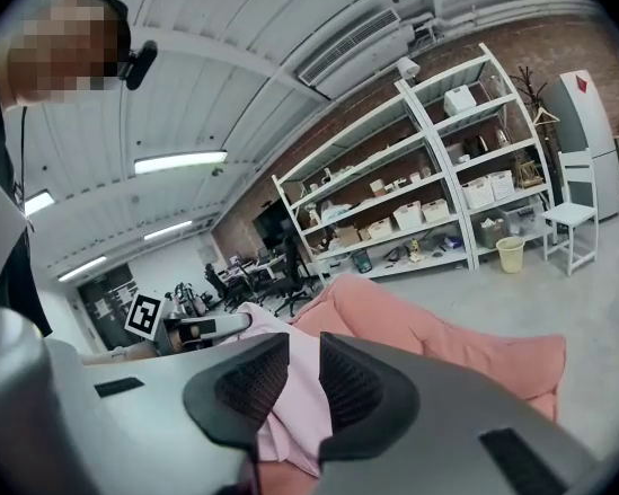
<question>what is distance of the spot at pixel (281, 117) to the camera</question>
<answer>The range from the camera to the spot at pixel (281, 117) is 2.49 meters.</answer>
<question>Along the optical axis, what's the offset from the spot at pixel (302, 122) to the spot at pixel (144, 265)?</question>
<answer>Behind the spot at pixel (302, 122), at a greater camera distance, sits the spot at pixel (144, 265), by 1.49 meters.</answer>
<question>What's the distance to the spot at pixel (259, 283) from the camera position?</question>
<answer>The estimated depth of the spot at pixel (259, 283) from the camera is 3.91 meters.</answer>
